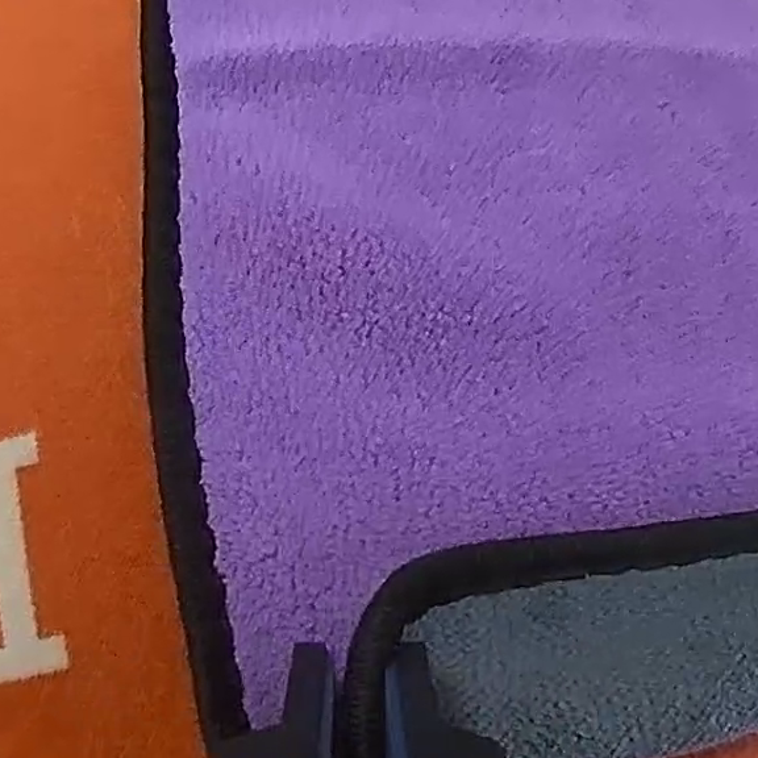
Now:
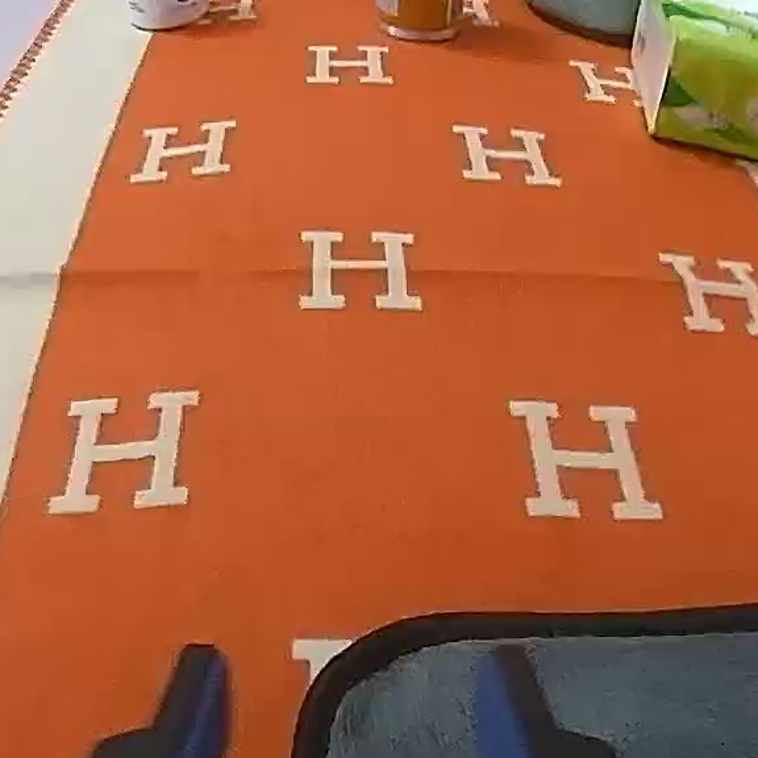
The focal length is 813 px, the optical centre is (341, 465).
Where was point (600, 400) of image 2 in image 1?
out of view
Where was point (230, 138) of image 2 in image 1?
out of view
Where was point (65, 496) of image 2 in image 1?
out of view
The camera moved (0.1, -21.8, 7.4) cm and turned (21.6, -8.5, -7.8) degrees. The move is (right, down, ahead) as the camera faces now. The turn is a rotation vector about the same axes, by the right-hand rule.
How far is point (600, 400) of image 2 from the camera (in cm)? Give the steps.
Match in image 1: out of view, so can't triangulate
Depth by eye ≈ 27.0 cm
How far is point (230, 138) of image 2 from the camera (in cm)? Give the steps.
Match in image 1: out of view, so can't triangulate
Depth by eye ≈ 36.3 cm
